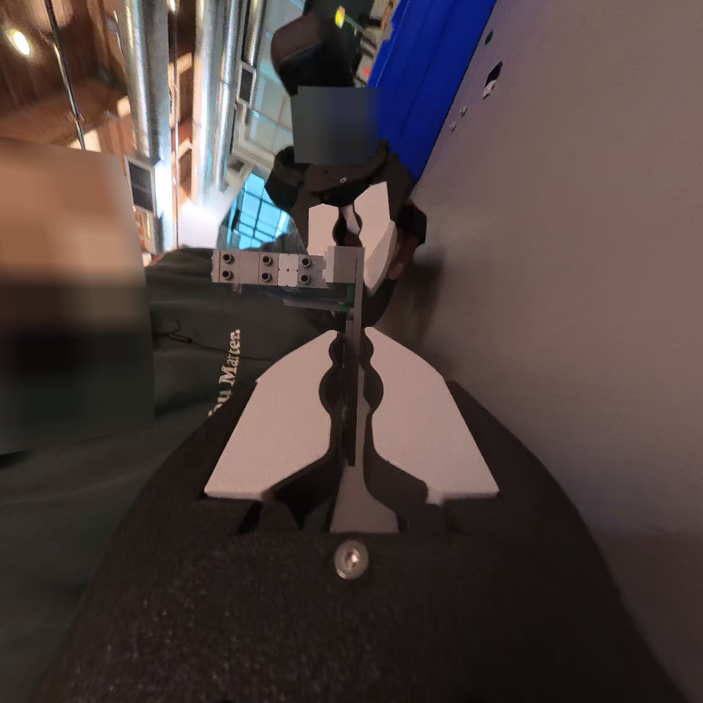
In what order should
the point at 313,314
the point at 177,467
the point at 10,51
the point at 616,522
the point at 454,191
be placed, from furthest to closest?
the point at 10,51 > the point at 313,314 > the point at 454,191 > the point at 616,522 > the point at 177,467

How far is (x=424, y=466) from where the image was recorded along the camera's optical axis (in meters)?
0.069

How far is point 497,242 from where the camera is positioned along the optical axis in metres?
0.216

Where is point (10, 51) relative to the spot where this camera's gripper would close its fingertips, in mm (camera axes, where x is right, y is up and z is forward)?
(-2860, 2507, 2332)

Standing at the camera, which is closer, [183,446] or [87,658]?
[87,658]

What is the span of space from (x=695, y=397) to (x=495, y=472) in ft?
0.280

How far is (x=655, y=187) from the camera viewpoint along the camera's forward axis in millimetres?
129

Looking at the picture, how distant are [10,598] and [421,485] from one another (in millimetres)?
345

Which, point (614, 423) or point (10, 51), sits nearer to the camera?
point (614, 423)

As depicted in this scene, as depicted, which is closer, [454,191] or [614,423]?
[614,423]

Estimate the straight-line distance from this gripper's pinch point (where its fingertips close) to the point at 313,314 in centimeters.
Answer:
29.2

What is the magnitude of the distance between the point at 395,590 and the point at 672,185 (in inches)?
7.21

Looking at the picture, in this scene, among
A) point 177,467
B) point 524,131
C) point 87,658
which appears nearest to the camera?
point 87,658

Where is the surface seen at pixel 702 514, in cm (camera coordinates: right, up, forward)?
(10.3, -4.8, 8.7)

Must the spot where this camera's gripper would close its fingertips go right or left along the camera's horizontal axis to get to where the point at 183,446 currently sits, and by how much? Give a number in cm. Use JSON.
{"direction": "left", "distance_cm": 4.2}

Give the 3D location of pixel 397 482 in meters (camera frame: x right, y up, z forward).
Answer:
(0.011, -0.030, 0.068)

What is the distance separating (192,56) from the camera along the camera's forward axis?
4313 mm

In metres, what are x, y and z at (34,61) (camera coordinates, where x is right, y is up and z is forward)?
(-2.868, 2.626, 2.670)

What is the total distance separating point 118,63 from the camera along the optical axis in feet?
10.952

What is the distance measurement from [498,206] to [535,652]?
0.257 metres

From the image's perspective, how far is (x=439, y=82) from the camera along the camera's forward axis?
0.380 meters

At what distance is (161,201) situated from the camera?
156.39 inches

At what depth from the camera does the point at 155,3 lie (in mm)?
2667

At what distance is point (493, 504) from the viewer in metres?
0.061

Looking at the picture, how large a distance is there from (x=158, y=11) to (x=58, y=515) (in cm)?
439.0

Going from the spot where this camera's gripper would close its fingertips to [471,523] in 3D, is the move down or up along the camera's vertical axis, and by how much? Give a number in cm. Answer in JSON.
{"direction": "down", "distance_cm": 4.2}
